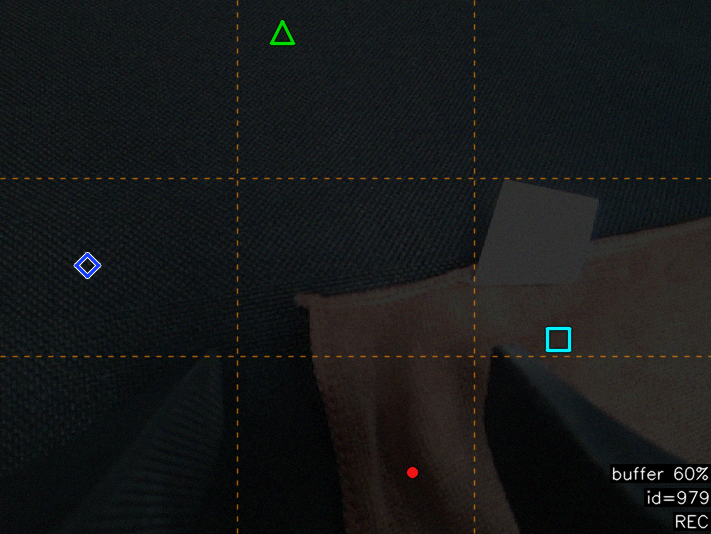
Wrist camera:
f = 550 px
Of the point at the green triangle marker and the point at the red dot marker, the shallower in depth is the point at the red dot marker.
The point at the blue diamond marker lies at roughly 0.14 m from the camera.
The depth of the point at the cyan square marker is 0.15 m.
